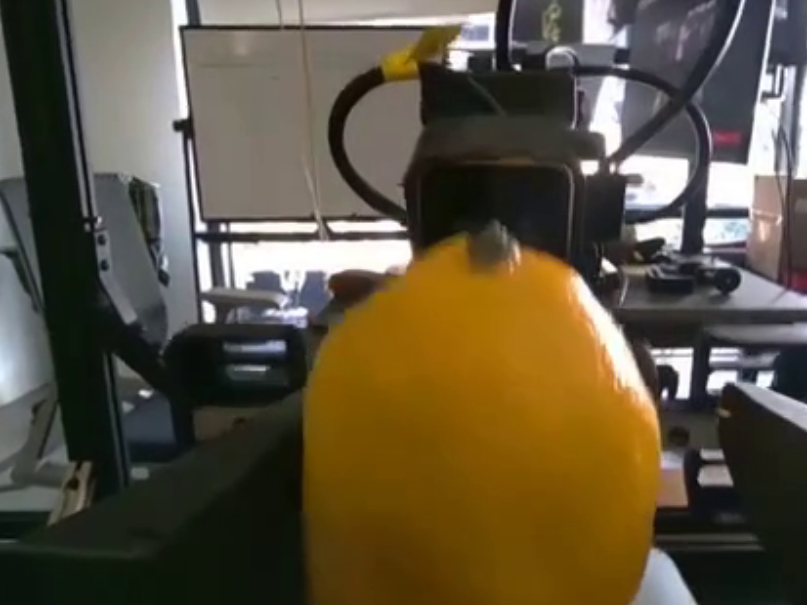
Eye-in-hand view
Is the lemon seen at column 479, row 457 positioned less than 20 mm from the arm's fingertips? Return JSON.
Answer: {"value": false}
